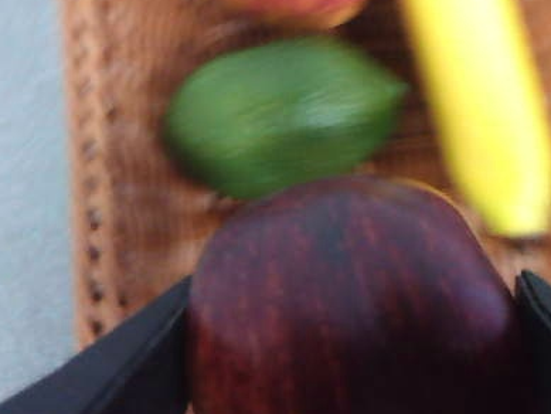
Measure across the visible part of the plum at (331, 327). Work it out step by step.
Real size ≈ 5.2 cm
Endpoints: (189, 327), (519, 327)
Size in the image = 519 - 189 = 330 px
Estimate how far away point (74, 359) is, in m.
0.091
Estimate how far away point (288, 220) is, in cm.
10.4
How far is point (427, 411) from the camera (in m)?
0.088
